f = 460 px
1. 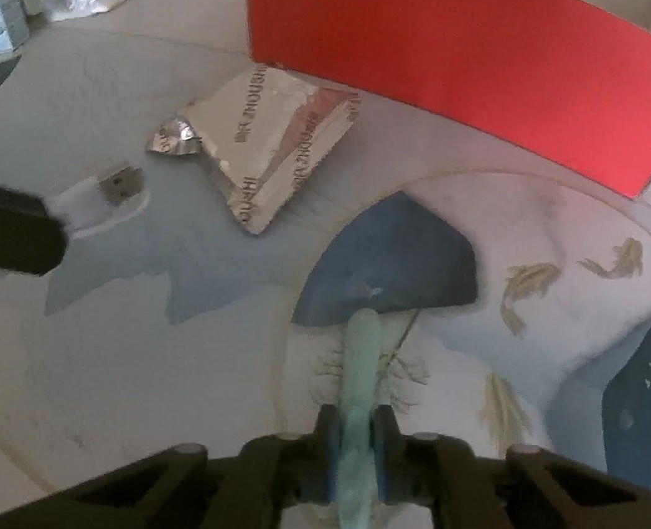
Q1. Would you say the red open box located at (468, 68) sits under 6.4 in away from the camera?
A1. No

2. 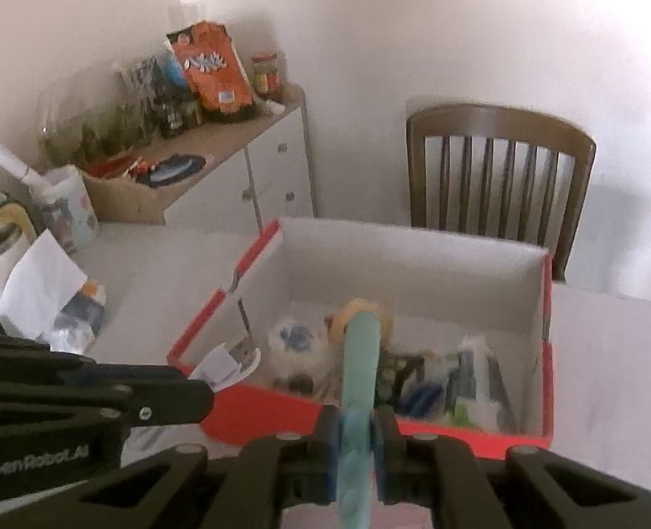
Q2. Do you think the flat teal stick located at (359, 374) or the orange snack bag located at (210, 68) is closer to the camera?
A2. The flat teal stick

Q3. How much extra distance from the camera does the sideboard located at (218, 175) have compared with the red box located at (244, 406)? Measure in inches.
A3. 22.0 in

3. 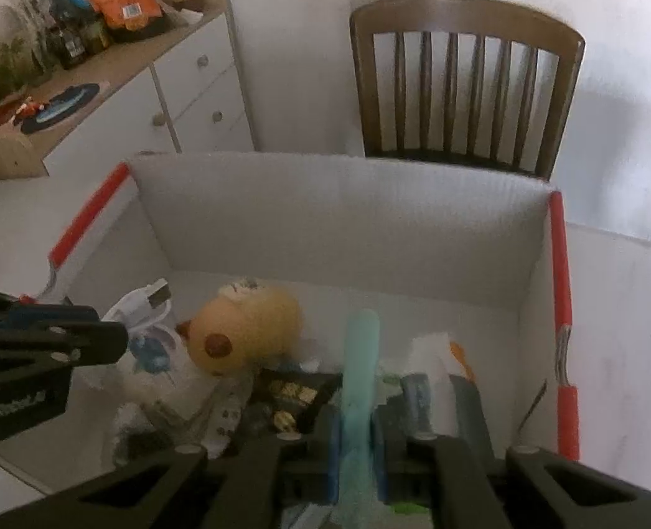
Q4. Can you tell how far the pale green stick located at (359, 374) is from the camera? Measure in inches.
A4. 5.6 in

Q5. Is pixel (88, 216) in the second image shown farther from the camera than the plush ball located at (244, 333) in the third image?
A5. Yes

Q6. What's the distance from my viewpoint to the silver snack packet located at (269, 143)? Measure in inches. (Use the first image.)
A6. 8.7 in

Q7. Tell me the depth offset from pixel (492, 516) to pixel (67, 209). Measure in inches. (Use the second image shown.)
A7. 24.2 in

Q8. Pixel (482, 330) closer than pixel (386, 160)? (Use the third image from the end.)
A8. Yes

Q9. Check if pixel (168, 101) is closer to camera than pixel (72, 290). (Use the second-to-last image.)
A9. No

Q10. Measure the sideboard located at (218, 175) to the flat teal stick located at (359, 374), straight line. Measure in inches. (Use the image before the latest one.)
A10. 31.4 in

